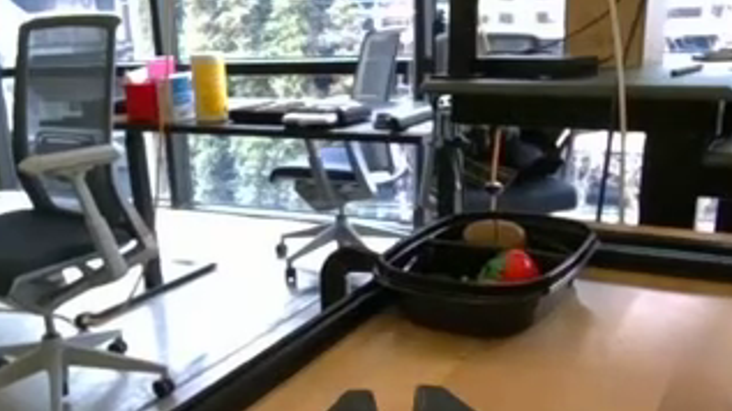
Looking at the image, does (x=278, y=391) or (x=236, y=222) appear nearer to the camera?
(x=278, y=391)

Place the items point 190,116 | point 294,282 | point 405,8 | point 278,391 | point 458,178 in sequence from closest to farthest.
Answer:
point 278,391
point 458,178
point 190,116
point 294,282
point 405,8

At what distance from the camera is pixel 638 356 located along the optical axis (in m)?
0.53

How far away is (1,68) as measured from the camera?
12.710 feet

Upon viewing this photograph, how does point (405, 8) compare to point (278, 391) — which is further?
point (405, 8)

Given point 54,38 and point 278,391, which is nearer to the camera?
point 278,391

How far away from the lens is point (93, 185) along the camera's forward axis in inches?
75.43

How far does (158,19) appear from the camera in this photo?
11.902 feet

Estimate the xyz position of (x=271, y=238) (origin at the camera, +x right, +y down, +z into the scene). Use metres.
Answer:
(-0.442, 0.160, 3.447)

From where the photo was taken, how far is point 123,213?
2.00 metres

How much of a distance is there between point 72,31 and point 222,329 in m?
1.06

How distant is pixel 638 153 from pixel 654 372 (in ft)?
1.91

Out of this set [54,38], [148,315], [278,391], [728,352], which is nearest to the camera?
[278,391]

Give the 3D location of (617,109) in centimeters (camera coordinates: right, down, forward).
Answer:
(33.0, -12.3, 102.4)

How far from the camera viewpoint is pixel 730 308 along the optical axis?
2.028 ft

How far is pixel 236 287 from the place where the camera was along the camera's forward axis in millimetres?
2934

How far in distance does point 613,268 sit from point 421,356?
270 mm

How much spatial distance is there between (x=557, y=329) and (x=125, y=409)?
67.26 inches

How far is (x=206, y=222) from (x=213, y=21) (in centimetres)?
92.7

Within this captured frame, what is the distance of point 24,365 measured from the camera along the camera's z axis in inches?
78.35

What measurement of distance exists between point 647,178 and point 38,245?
142.6 cm

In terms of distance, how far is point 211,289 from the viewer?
2.91 m

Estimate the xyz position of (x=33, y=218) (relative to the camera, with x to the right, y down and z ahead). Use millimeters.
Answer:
(-927, 36, 2042)
